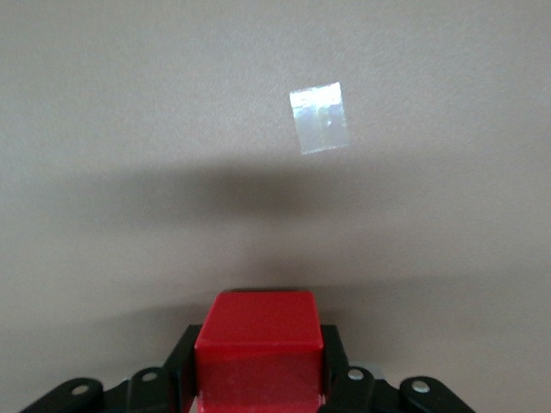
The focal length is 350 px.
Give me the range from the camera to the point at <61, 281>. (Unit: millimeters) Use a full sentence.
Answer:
The camera sees the point at <61, 281> at a depth of 175mm.
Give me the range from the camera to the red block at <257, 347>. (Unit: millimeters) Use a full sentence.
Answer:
The camera sees the red block at <257, 347> at a depth of 127mm.
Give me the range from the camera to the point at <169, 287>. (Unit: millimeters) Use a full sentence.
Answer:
The camera sees the point at <169, 287> at a depth of 176mm.
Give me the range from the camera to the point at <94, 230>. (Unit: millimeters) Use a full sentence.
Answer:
The camera sees the point at <94, 230> at a depth of 171mm.
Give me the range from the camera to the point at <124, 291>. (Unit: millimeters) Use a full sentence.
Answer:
The camera sees the point at <124, 291> at a depth of 176mm.
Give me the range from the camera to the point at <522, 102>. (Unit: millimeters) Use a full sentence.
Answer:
The camera sees the point at <522, 102> at a depth of 163mm.
